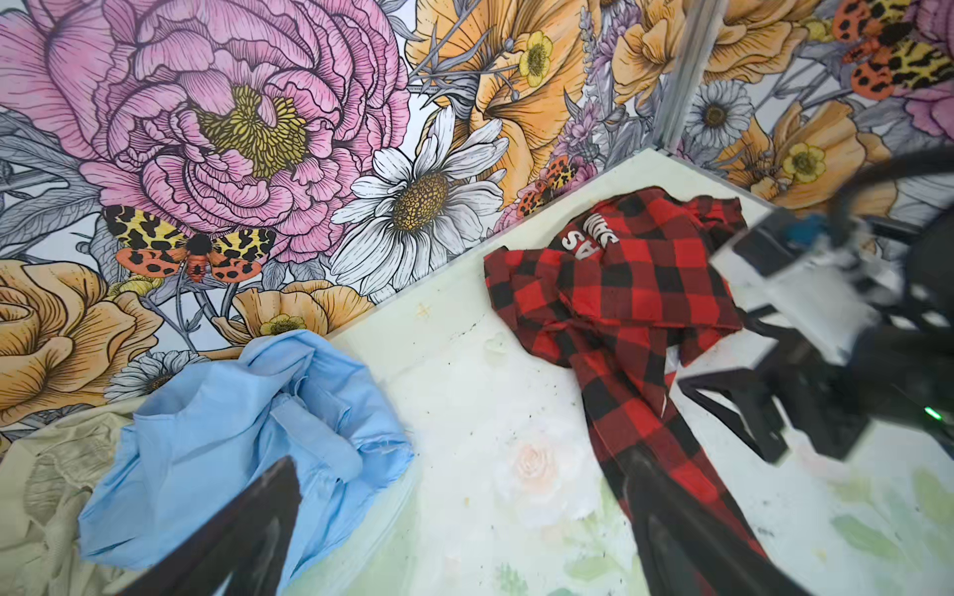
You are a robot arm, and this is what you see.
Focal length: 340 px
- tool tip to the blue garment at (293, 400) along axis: 249 millimeters.
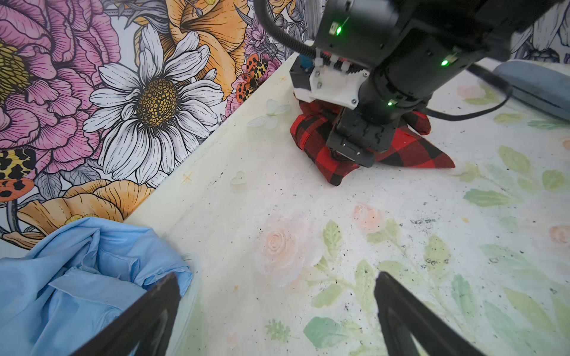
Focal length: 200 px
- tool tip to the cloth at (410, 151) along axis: 245 millimeters.
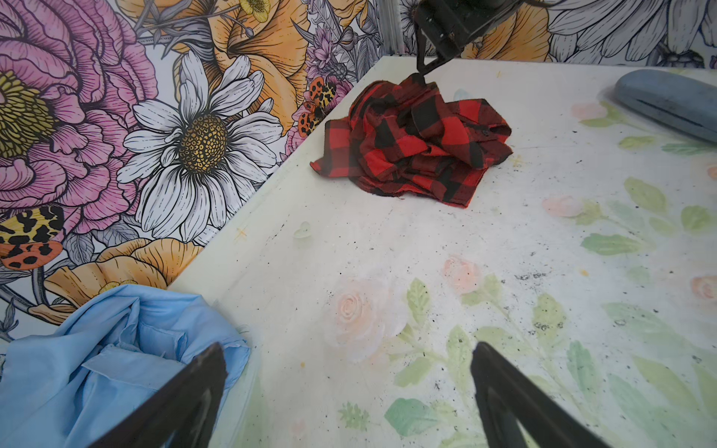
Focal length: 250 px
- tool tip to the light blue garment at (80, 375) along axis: 123 millimeters.
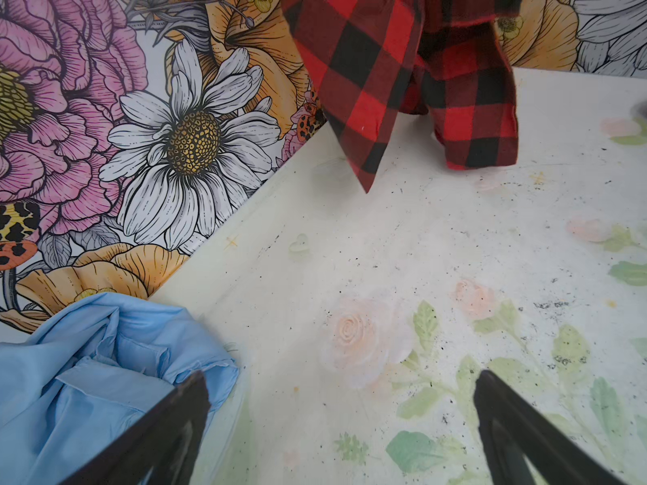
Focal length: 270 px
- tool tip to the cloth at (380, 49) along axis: 288 millimeters.
